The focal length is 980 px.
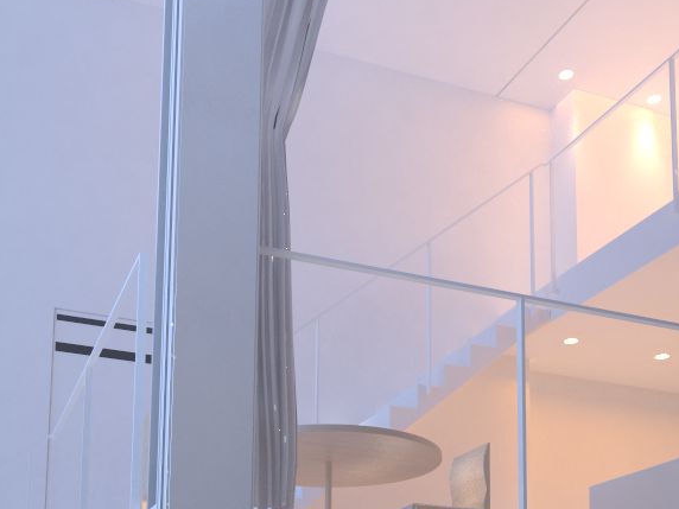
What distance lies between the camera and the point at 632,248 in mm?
3640

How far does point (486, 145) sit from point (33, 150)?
195 cm

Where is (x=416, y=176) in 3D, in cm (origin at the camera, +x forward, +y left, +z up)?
(447, -32, 29)

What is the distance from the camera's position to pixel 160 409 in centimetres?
170

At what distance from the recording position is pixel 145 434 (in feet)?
8.31

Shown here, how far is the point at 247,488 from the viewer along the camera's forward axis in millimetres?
1626

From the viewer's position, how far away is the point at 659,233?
353 centimetres

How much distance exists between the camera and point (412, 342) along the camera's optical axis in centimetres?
415

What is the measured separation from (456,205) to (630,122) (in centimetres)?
92

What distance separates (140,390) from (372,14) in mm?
2816

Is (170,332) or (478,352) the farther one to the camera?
(478,352)

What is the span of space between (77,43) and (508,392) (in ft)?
7.10

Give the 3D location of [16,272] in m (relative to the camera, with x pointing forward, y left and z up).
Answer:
(3.60, 1.15, -0.06)

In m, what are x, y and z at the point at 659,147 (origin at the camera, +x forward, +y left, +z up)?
(4.87, -1.42, 0.42)

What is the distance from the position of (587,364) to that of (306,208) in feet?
4.58

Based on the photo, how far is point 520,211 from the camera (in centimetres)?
463

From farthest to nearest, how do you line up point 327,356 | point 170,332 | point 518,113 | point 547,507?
point 518,113 → point 547,507 → point 327,356 → point 170,332

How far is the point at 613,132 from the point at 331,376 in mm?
1757

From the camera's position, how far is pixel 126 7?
166 inches

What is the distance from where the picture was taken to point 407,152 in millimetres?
4502

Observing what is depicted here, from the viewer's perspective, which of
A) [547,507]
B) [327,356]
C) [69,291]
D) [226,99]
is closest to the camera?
[226,99]

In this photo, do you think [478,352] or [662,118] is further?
[662,118]

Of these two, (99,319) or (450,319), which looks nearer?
(99,319)
